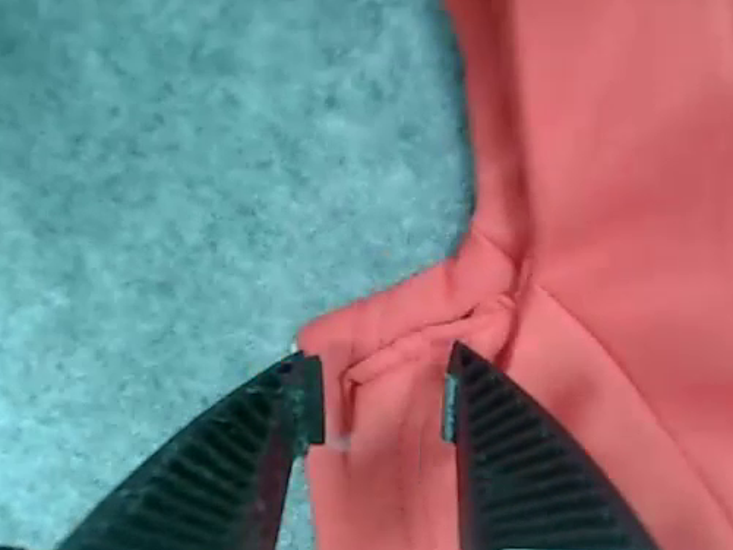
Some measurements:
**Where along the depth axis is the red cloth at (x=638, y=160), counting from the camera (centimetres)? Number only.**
11.3

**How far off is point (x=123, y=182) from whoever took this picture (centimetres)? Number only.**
12.2

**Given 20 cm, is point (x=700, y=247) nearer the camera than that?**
Yes

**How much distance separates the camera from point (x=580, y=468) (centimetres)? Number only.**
9.7

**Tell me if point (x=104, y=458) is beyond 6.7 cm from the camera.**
Yes

